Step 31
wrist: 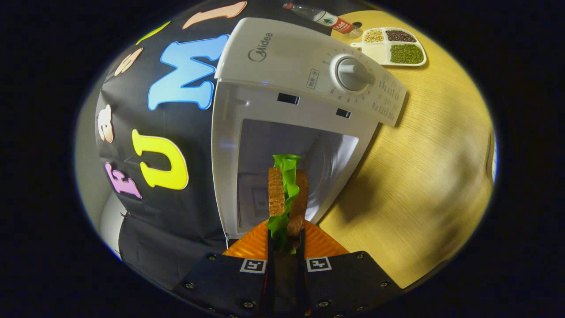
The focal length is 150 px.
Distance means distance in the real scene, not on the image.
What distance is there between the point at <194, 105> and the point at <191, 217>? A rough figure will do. Straight line: 58 cm.
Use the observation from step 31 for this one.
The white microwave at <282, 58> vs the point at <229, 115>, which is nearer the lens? The closer one is the white microwave at <282, 58>.
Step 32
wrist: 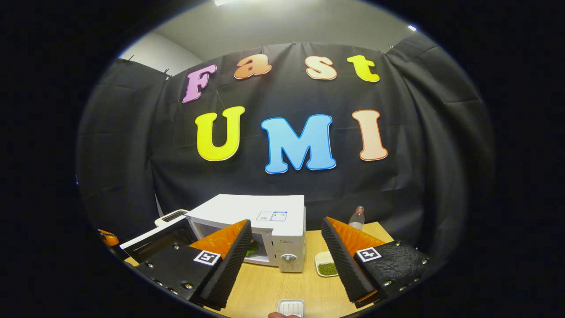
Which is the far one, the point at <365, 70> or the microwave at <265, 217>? The point at <365, 70>.
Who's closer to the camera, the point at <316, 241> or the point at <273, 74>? That would be the point at <316, 241>.
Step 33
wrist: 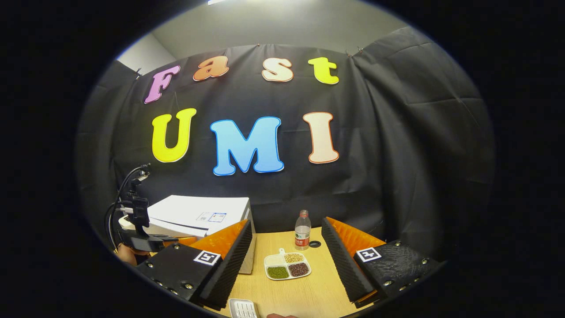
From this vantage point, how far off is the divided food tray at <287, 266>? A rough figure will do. Estimated at 36 cm.
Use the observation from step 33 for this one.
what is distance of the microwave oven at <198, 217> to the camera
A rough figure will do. 35 cm from the camera.
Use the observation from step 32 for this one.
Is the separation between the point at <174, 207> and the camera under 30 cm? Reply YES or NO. NO
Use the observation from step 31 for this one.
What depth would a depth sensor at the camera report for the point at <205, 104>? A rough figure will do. 38 cm or so.
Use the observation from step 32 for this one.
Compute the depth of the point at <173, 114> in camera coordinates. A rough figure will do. 67 cm, roughly.
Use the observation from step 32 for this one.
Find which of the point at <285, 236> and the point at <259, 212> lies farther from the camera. Farther: the point at <259, 212>
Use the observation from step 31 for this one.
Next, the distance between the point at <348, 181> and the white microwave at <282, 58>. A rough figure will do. Looks like 28 cm.
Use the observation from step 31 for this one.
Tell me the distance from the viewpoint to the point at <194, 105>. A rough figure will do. Somewhere near 37 cm.
